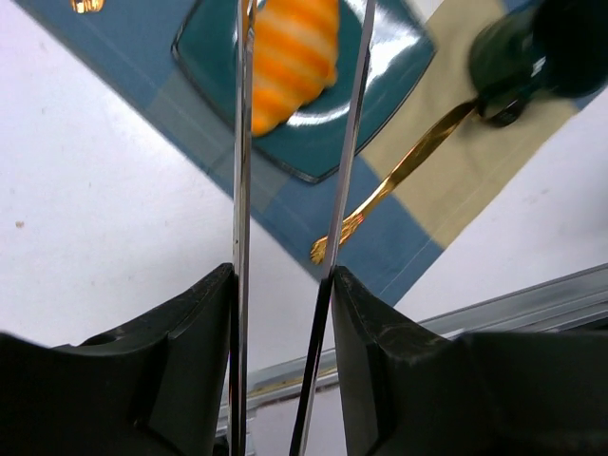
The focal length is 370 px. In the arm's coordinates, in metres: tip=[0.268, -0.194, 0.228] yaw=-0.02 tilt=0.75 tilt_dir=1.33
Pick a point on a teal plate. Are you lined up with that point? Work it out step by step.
Teal plate: pixel (302, 146)
Spot straight below the gripper: (248, 214)
Error right in the picture ≈ 0.049 m
Error up in the picture ≈ 0.063 m
Picture right, in the arm's axes = (cos(yaw), sin(yaw)) = (cos(-0.02), sin(-0.02)) = (1.000, -0.020)
Picture up, in the arm's axes = (-sin(yaw), cos(yaw)) = (0.020, 1.000)
Move = error right × picture right + error up × picture up = 0.049 × (1.000, -0.020) + 0.063 × (0.020, 1.000) = (0.050, 0.062) m
New position = tip + move = (0.268, -0.194) + (0.050, 0.062) = (0.318, -0.132) m
Distance to move = √(0.050² + 0.062²) = 0.080 m
Lined up (within 0.02 m)? 0.080 ≥ 0.02, so no
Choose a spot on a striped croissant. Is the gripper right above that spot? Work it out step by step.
Striped croissant: pixel (296, 32)
Spot straight below the gripper: (248, 214)
Error right in the picture ≈ 0.035 m
Error up in the picture ≈ 0.144 m
Picture right, in the arm's axes = (cos(yaw), sin(yaw)) = (cos(-0.02), sin(-0.02)) = (1.000, -0.020)
Picture up, in the arm's axes = (-sin(yaw), cos(yaw)) = (0.020, 1.000)
Move = error right × picture right + error up × picture up = 0.035 × (1.000, -0.020) + 0.144 × (0.020, 1.000) = (0.038, 0.143) m
New position = tip + move = (0.268, -0.194) + (0.038, 0.143) = (0.306, -0.051) m
Distance to move = √(0.038² + 0.143²) = 0.148 m
Lined up (within 0.02 m)? 0.148 ≥ 0.02, so no
